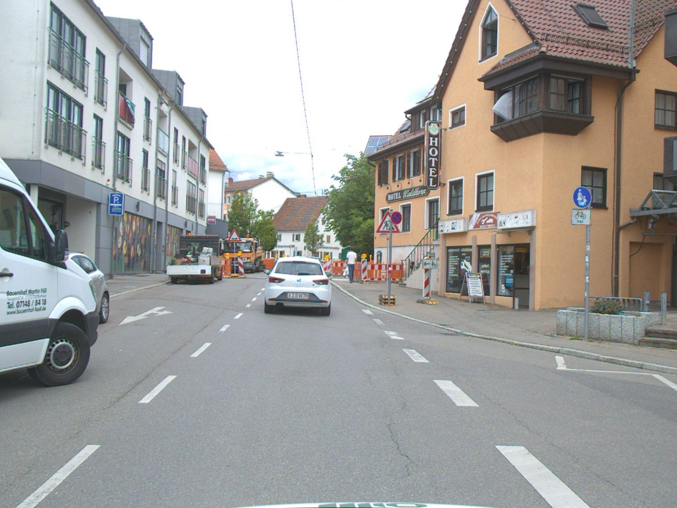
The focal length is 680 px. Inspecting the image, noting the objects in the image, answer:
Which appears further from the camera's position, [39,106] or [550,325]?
[39,106]

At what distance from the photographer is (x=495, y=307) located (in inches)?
910

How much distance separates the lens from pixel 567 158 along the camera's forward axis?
2220 cm

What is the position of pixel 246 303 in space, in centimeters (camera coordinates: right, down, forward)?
(-289, 149, 2138)

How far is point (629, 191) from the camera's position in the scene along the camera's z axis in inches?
899

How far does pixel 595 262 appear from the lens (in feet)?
74.0

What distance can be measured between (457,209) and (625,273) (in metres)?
6.99

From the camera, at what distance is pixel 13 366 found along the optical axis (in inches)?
266

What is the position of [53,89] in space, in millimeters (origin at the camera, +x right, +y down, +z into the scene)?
(-10573, -5791, 25278)

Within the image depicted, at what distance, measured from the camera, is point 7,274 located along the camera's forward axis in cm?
664

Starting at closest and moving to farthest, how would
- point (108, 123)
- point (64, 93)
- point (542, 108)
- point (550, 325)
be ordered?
point (550, 325) → point (542, 108) → point (64, 93) → point (108, 123)

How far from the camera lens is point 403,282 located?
37186 mm

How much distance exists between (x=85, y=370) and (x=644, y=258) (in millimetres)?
20378

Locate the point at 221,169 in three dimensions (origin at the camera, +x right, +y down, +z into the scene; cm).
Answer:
(-1308, -903, 7613)

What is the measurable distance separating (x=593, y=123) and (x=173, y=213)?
31390 mm

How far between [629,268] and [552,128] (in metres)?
5.20

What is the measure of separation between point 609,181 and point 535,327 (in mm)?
9070

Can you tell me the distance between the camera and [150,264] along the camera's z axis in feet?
134

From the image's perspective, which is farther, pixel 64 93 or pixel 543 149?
pixel 64 93

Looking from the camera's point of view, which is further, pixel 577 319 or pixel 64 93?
pixel 64 93

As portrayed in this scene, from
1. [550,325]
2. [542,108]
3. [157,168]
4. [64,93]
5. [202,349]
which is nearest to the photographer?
[202,349]

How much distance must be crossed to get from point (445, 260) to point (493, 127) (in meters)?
5.82

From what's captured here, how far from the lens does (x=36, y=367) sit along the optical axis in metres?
7.18
